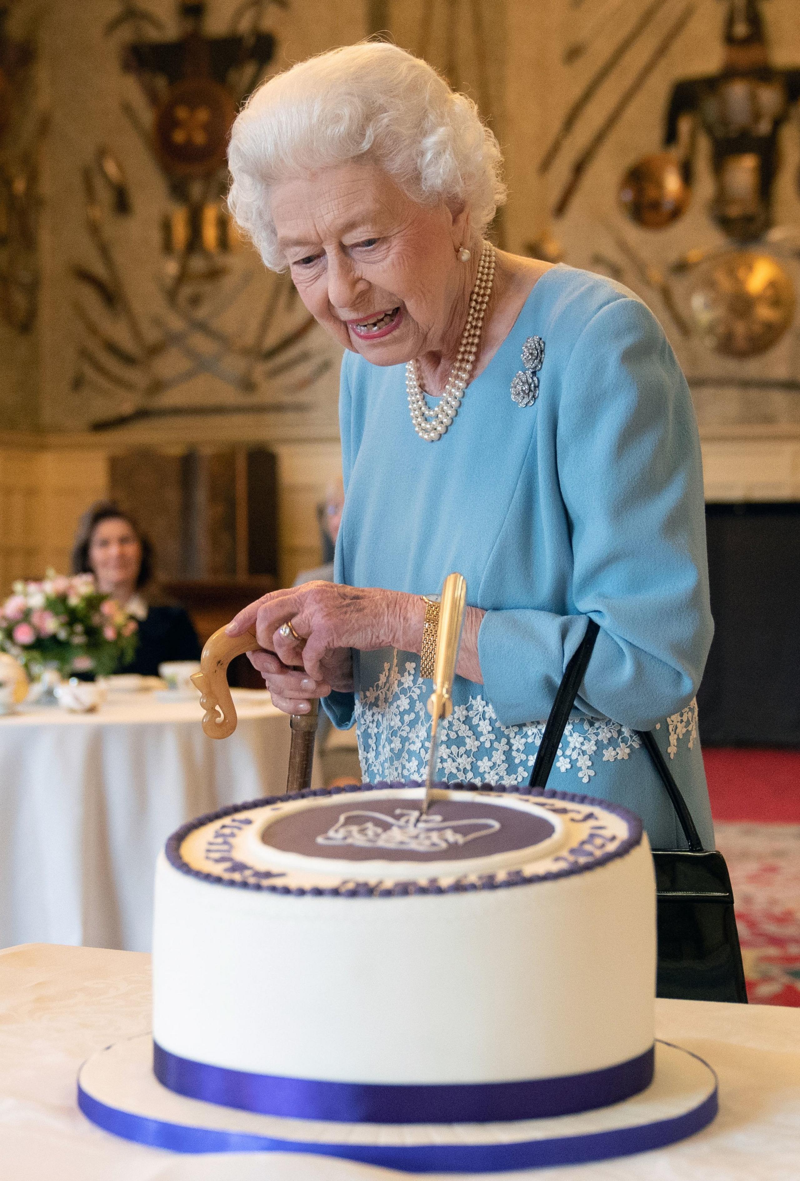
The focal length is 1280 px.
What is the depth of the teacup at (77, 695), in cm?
382.2
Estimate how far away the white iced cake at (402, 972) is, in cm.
72.8
